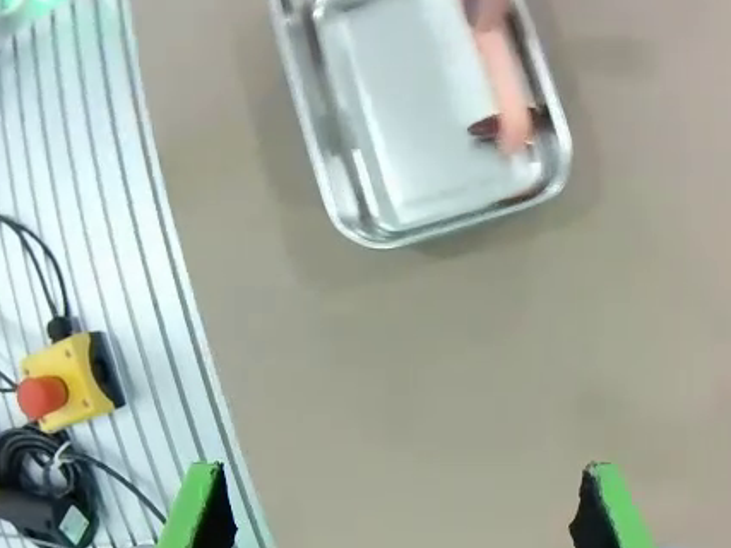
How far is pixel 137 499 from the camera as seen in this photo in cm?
57.8

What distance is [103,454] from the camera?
1.924 feet

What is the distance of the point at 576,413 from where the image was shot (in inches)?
13.66

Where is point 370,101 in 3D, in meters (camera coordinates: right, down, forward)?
(0.002, -0.105, 0.370)

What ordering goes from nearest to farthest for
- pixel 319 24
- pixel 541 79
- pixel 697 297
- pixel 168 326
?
1. pixel 541 79
2. pixel 697 297
3. pixel 319 24
4. pixel 168 326

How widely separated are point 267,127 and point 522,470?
0.869 feet

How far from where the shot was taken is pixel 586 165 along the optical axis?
34.4 centimetres

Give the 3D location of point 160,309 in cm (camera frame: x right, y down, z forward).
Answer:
(-19.5, 3.1, 56.8)

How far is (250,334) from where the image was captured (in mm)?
389

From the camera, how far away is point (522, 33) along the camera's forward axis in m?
0.307

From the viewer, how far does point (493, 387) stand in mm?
357

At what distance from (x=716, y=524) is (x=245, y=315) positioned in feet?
1.089

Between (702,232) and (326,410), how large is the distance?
0.255 metres

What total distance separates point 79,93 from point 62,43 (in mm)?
70

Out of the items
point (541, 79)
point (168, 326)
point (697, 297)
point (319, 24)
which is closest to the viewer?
point (541, 79)

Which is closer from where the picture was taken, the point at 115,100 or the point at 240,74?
the point at 240,74

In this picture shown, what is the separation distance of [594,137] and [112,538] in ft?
1.965

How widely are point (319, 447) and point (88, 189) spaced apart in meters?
0.378

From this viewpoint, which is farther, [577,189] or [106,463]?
[106,463]

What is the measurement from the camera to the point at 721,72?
12.80 inches

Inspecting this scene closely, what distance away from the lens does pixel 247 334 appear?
0.389 m

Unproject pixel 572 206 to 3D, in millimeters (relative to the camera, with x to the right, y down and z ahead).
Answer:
(120, -41, 347)

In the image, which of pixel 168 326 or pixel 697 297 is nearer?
pixel 697 297
